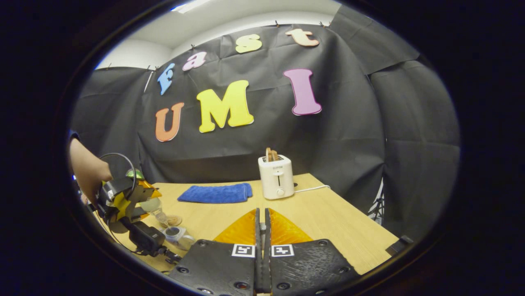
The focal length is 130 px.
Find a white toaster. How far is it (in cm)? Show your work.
Position in the image: (274, 169)
Opposite edges: (261, 179), (292, 174)
Span in pixels = √((292 − 261)² + (179 − 174)²) = 31 px
Actual span ≈ 12.1 cm
Distance = focal length × actual span ÷ span in pixels = 130 × 12.1 ÷ 31 = 50.7 cm
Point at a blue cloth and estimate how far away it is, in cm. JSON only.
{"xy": [232, 193], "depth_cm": 54.4}
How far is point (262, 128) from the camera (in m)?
0.687
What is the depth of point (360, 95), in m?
0.496
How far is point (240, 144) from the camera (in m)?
0.718
